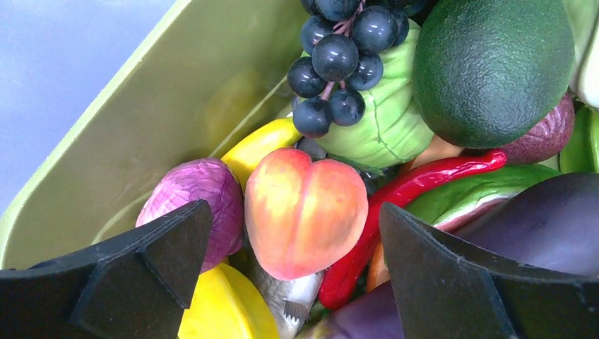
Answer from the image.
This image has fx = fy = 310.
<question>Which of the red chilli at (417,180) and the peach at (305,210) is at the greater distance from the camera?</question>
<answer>red chilli</answer>
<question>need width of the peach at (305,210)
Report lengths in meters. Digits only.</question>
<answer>0.067</answer>
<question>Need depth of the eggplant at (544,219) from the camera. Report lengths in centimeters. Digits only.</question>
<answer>13.5</answer>
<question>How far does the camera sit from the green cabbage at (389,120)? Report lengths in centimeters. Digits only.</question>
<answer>15.9</answer>
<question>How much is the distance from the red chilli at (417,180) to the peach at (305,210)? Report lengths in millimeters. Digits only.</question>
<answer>74</answer>
